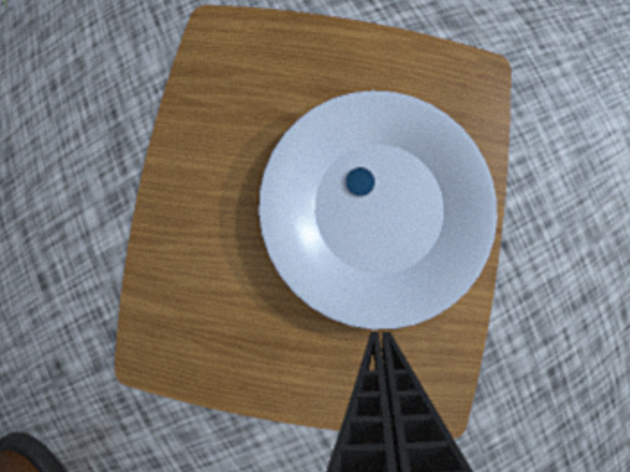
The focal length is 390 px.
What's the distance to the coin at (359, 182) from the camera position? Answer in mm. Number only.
250

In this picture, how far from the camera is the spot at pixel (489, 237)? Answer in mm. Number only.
236

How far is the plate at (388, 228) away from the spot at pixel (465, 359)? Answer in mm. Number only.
107

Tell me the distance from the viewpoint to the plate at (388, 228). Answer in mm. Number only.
249

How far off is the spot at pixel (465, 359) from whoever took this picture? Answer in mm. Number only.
246

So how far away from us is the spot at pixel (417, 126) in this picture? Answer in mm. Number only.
246

